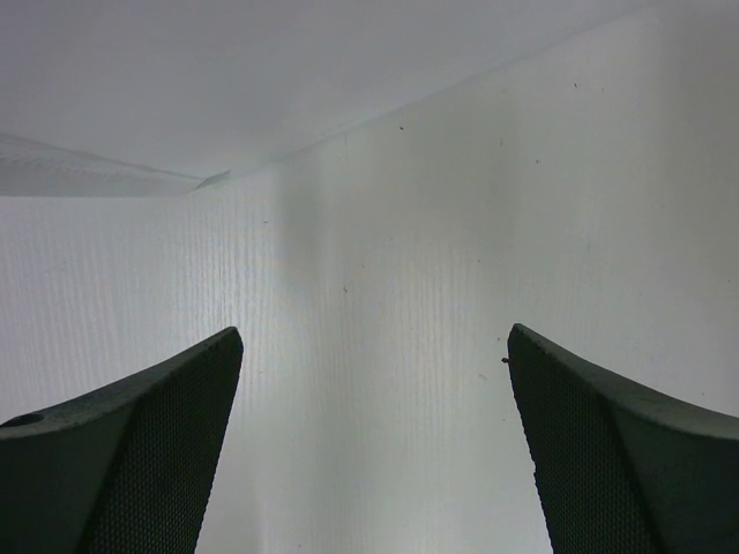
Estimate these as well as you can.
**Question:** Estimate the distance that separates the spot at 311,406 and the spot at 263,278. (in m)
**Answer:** 0.094 metres

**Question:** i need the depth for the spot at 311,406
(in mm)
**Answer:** 311 millimetres

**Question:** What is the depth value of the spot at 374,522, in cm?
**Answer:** 33.2 centimetres

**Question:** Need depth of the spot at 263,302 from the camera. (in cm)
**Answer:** 29.5 centimetres

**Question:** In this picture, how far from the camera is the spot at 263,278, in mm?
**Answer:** 292 millimetres

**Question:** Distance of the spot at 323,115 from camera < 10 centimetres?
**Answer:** No

